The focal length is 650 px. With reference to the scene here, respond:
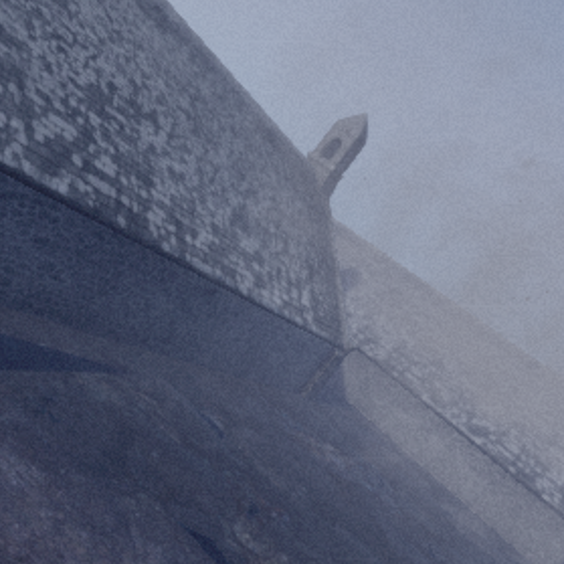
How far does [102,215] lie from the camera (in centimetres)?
1549

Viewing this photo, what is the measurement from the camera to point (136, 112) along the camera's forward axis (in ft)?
58.6

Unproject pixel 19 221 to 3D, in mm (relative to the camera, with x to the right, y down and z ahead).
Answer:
(-5646, -1409, 14117)

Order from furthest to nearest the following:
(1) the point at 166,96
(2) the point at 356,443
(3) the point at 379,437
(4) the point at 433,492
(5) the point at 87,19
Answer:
(3) the point at 379,437 > (4) the point at 433,492 > (2) the point at 356,443 > (1) the point at 166,96 > (5) the point at 87,19

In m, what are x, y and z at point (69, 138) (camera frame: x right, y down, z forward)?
(-4.91, -3.41, 14.85)

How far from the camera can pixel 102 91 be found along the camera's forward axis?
16.5 m

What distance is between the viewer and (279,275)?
2568 cm

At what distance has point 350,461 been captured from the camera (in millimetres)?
26195

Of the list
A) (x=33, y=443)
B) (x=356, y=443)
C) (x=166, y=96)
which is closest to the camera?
(x=33, y=443)

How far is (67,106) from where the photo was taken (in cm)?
1502

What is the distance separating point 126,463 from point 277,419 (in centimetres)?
1163

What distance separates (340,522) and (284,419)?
20.7ft

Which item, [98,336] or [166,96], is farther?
[166,96]

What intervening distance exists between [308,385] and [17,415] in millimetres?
20564

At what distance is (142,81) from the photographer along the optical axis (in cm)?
1858

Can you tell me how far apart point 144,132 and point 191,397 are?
7.63 m

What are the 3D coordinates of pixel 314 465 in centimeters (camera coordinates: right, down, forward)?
(109, 570, 2197)

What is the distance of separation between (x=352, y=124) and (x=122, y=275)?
1952 cm

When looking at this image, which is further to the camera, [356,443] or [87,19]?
[356,443]

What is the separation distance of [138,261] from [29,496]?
858 centimetres

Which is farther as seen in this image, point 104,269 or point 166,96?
point 166,96

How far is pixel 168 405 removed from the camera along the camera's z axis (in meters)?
17.3

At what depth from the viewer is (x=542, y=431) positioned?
38.2m
